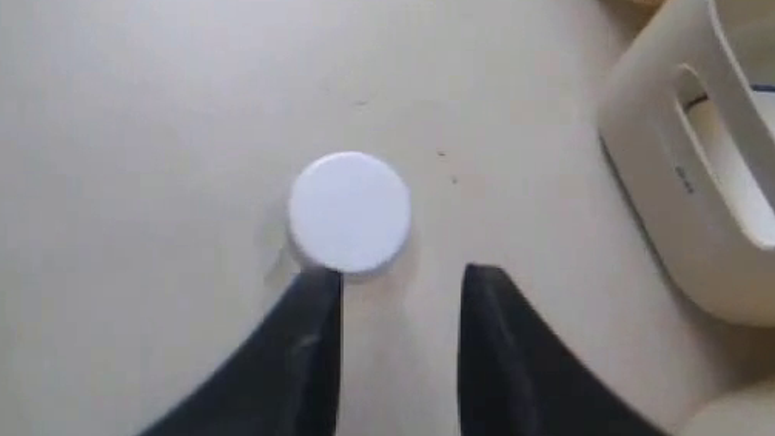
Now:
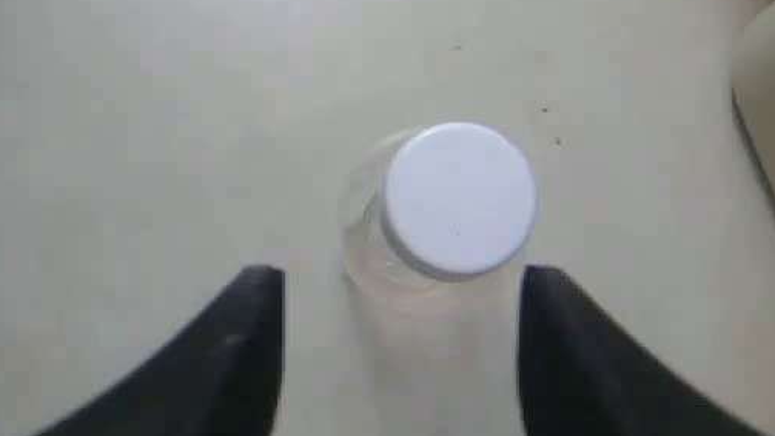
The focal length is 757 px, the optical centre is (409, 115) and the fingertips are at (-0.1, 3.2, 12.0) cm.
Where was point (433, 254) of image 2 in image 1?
[331, 261]
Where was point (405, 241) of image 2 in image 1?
[306, 251]
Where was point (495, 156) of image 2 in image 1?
[376, 178]
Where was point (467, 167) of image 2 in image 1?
[354, 188]
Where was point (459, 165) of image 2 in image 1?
[348, 187]
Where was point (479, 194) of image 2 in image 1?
[365, 210]
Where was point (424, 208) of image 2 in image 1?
[320, 223]
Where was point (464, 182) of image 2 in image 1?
[352, 200]
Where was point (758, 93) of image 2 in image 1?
[617, 130]
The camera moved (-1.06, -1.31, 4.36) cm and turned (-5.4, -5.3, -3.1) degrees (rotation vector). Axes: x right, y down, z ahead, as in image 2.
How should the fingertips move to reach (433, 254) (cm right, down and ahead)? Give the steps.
In image 1: (331, 261)
Lens distortion: small
Corrected for the turn = (331, 261) rotated by (5.4, 5.3, 3.1) degrees = (396, 185)
Parallax in y = 185 - 254 = -69 px
Pixels from centre = 185 - 115 = 70 px
Depth = (focal length * move down - pixels from centre * move ahead) / parallax = (757 * (-1.31) - 70 * 4.36) / (-69) = (-991.67 - 305.2) / (-69) = -1296.87 / (-69) = 18.8 cm
Right of the camera = (x - centre x) * depth / focal length = (433 - 409) * 18.8 / 757 = 0.6 cm
Down from the camera = (y - centre y) * depth / focal length = (254 - 115) * 18.8 / 757 = 3.5 cm
From the fingertips = (right, down, depth) - fingertips = (0.6, 3.5, 18.8) - (-0.1, 3.2, 12.0) = (0.7, 0.3, 6.8) cm
Would closing now pinch that exact spot? no
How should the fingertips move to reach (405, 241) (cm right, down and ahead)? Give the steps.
In image 1: (306, 251)
Lens distortion: small
Corrected for the turn = (306, 251) rotated by (5.4, 5.3, 3.1) degrees = (372, 174)
Parallax in y = 174 - 241 = -67 px
Pixels from centre = 174 - 115 = 59 px
Depth = (focal length * move down - pixels from centre * move ahead) / parallax = (757 * (-1.31) - 59 * 4.36) / (-67) = (-991.67 - 257.24) / (-67) = -1248.91 / (-67) = 18.6 cm
Right of the camera = (x - centre x) * depth / focal length = (405 - 409) * 18.6 / 757 = -0.1 cm
Down from the camera = (y - centre y) * depth / focal length = (241 - 115) * 18.6 / 757 = 3.1 cm
From the fingertips = (right, down, depth) - fingertips = (-0.1, 3.1, 18.6) - (-0.1, 3.2, 12.0) = (0.0, -0.1, 6.6) cm
Would closing now pinch that exact spot? no
